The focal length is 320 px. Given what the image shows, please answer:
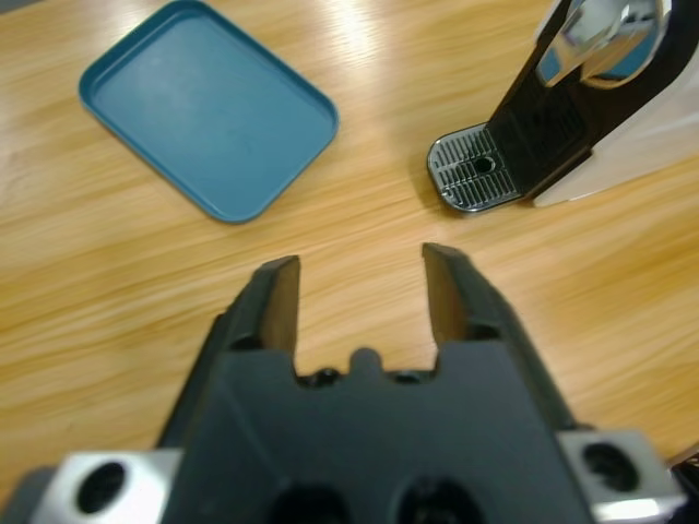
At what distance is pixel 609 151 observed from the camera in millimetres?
225

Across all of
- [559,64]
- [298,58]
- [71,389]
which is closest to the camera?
[559,64]

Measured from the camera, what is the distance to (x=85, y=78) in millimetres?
316

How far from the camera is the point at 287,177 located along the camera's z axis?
319mm

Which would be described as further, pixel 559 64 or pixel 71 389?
pixel 71 389

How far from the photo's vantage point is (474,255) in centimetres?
31.9

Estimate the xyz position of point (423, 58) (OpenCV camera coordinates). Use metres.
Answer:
(0.073, -0.247, 0.356)

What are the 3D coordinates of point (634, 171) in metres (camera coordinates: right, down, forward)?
(0.267, -0.107, 0.309)

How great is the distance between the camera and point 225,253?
0.304 m

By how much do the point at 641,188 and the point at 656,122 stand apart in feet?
0.618

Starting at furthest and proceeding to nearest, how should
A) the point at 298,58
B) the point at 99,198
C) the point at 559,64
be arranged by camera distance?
the point at 298,58 > the point at 99,198 > the point at 559,64

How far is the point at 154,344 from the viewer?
0.939 ft

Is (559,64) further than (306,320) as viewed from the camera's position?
No

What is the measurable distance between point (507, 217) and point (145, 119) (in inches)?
14.80

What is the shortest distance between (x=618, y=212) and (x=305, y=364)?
35.5cm

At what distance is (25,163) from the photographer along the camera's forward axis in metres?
0.307

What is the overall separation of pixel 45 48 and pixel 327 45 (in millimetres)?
306

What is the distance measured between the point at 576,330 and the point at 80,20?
616 mm

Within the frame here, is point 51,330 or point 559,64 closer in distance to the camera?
point 559,64

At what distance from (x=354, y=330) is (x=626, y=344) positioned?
0.866 feet

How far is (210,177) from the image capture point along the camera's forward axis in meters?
0.315

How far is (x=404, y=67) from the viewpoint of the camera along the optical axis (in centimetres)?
35.2

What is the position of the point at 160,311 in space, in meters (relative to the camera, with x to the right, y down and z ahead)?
(-0.177, 0.026, 0.291)
